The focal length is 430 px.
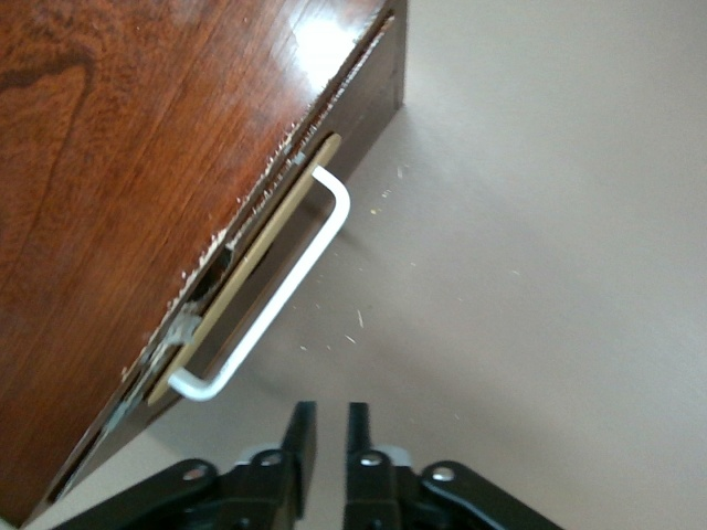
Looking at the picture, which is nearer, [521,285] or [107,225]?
[107,225]

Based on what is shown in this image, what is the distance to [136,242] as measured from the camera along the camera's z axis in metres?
0.20

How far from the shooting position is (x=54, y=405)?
0.22 metres

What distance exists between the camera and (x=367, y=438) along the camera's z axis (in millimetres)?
138

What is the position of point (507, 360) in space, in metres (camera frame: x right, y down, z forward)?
(0.142, 0.086, 0.403)

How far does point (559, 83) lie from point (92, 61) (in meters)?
0.35

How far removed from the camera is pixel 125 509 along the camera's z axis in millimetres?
98

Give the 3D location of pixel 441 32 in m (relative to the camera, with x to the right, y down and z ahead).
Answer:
(0.074, -0.210, 0.375)

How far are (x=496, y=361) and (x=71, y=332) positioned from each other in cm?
34.0

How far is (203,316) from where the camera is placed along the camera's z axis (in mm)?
232

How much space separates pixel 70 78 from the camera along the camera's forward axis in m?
0.20

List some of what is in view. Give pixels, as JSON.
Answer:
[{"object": "white bar handle", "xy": [276, 294]}]

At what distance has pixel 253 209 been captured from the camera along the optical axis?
20.4cm

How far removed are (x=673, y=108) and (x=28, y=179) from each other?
0.47 meters

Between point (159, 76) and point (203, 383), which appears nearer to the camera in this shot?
point (159, 76)

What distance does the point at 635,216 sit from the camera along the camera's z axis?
0.38 m

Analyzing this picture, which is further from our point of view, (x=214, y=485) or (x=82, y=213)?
(x=82, y=213)

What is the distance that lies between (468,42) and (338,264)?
229 mm
